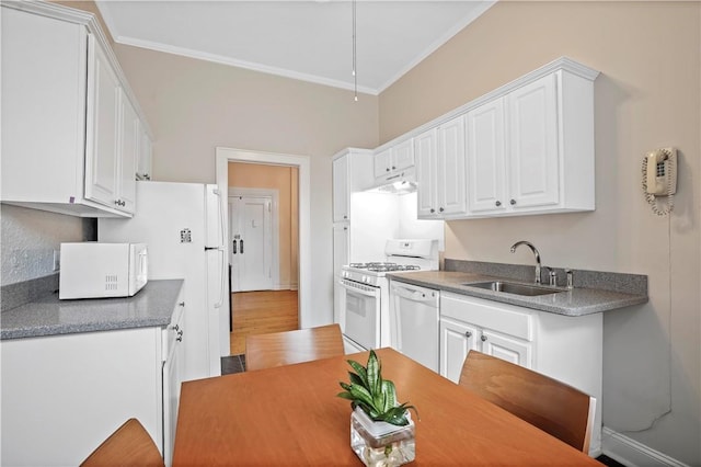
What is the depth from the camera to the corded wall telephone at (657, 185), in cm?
176.5
